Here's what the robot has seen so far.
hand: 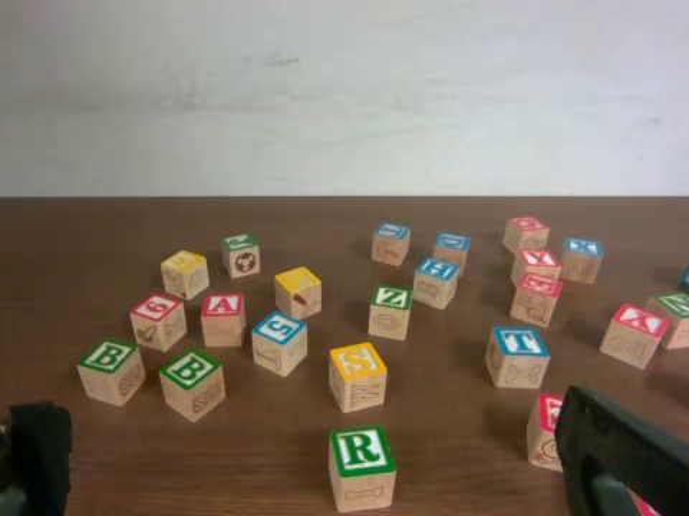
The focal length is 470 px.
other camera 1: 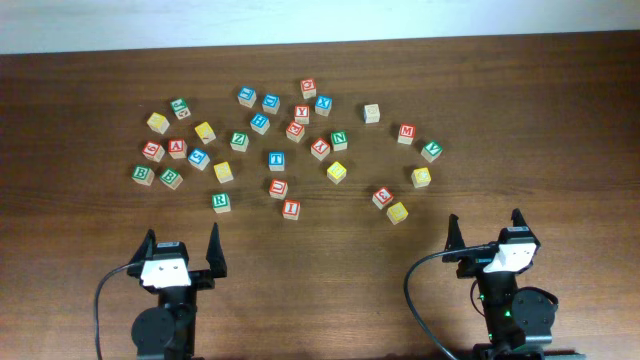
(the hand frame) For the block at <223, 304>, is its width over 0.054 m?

no

